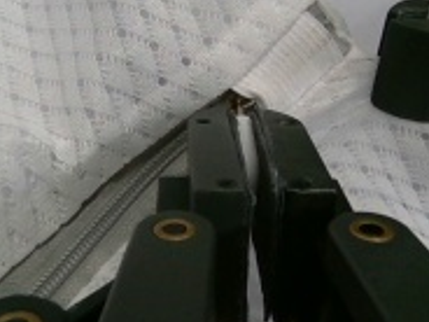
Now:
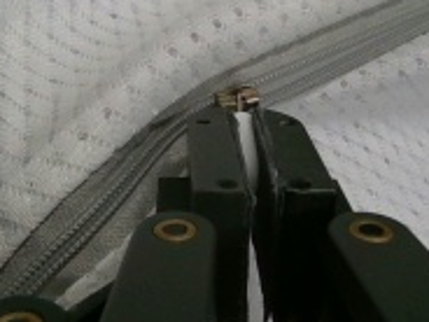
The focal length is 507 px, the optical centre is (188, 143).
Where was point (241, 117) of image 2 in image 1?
moved
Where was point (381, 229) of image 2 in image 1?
on the gripper
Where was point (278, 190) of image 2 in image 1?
on the gripper
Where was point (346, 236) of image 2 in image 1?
on the gripper
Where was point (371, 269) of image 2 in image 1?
on the gripper
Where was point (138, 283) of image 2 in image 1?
on the gripper
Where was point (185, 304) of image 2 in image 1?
on the gripper
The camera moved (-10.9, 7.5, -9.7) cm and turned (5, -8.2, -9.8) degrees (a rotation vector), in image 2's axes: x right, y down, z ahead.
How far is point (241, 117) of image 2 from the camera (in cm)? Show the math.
Match in image 1: it moved, so can't triangulate
Depth ~ 10.8 cm
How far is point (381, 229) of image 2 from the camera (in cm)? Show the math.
Match in image 1: it moves with the camera, so can't triangulate
Depth ~ 7.2 cm
